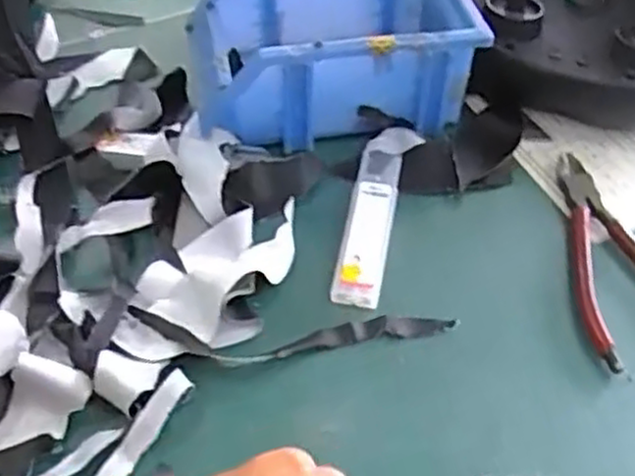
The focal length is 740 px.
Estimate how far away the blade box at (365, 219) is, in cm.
42.4
